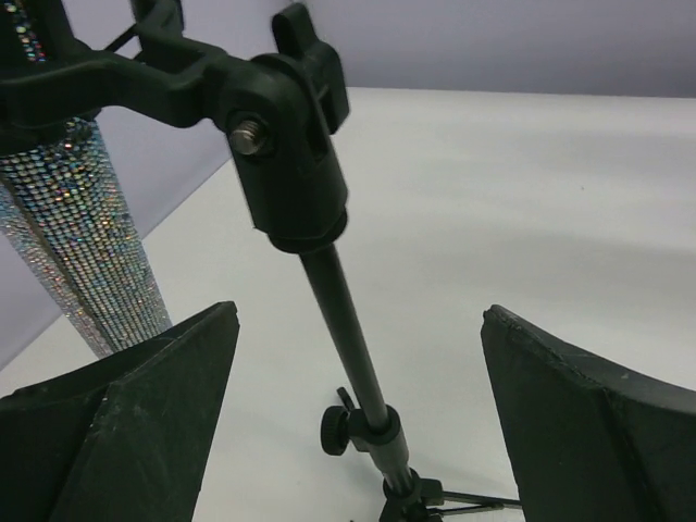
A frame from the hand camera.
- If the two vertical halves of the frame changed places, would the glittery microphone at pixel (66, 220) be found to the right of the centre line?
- Yes.
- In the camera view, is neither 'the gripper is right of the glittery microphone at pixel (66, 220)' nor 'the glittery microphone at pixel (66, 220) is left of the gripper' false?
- Yes.
